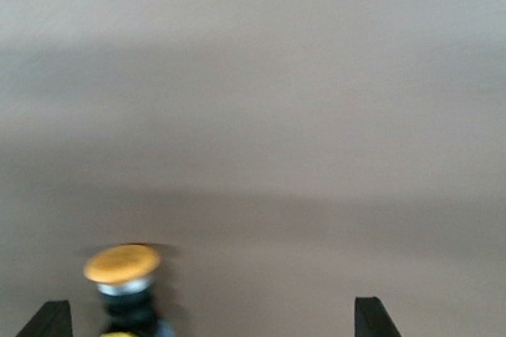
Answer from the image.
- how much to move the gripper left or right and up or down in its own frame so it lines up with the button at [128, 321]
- It's 0.053 metres left and 0.057 metres down.
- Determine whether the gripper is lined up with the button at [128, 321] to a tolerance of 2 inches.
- No.
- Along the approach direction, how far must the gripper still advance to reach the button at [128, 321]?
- I'd say 0.096 metres.
